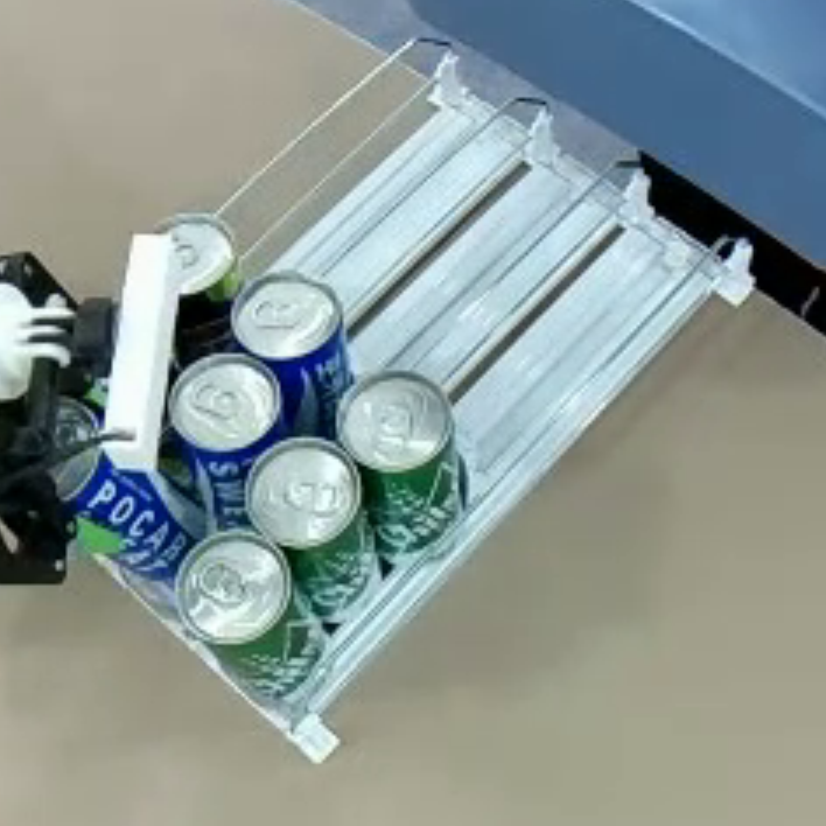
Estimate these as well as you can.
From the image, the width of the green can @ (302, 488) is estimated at 44 mm.
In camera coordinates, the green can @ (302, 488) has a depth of 552 mm.
